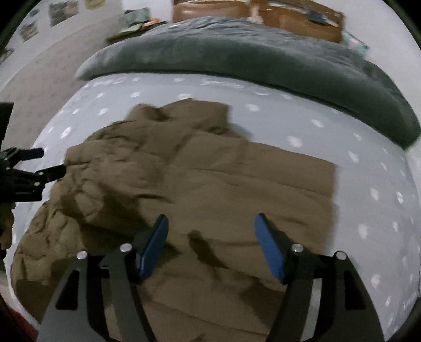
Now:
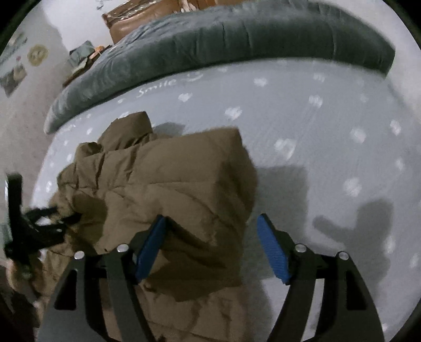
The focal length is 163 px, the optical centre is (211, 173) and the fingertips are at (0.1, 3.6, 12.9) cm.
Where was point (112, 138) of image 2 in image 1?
[194, 117]
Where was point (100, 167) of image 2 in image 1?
[185, 141]
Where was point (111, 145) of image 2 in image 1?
[192, 122]
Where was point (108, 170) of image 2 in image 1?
[200, 149]
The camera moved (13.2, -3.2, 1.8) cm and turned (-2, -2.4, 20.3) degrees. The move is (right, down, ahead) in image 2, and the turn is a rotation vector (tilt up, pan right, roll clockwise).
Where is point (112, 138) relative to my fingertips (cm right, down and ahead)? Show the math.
Same point in image 1: (194, 117)
Lens distortion: too large to triangulate
Depth by eye ≈ 26.9 cm
Right of the camera ≈ -19.1 cm
Down from the camera ≈ -6.7 cm
From the fingertips = (right, down, depth) - fingertips = (-19.1, -6.7, 26.9) - (0.1, 3.6, 12.9) = (-19.2, -10.3, 14.0) cm
Is that point where the fingertips would close? no
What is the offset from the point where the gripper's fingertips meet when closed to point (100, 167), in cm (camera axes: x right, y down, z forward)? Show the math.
Same point in image 1: (185, 141)
Lens distortion: too large to triangulate
Depth by eye ≈ 20.2 cm
Right of the camera ≈ -16.5 cm
Down from the camera ≈ -0.9 cm
From the fingertips = (right, down, depth) - fingertips = (-16.5, -0.9, 20.2) - (0.1, 3.6, 12.9) = (-16.6, -4.5, 7.3) cm
Is that point where the fingertips would close? no
